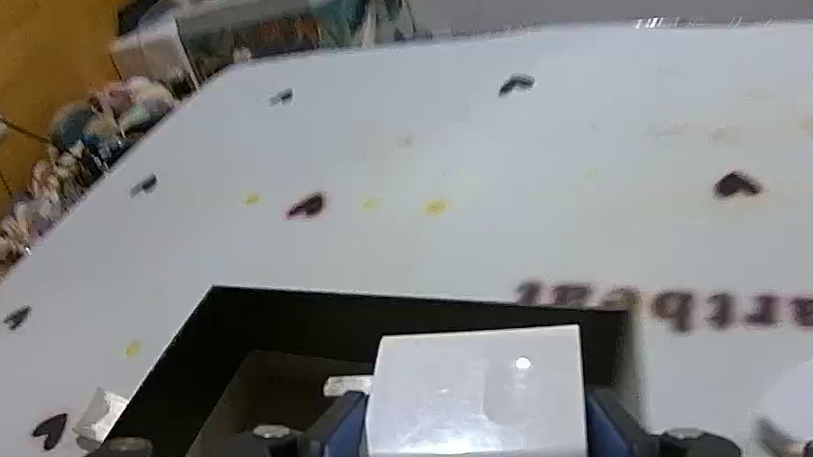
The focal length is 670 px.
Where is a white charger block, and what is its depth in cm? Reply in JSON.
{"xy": [486, 403], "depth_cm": 12.0}
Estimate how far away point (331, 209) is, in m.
0.464
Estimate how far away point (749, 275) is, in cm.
32.5
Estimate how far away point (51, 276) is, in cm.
49.1
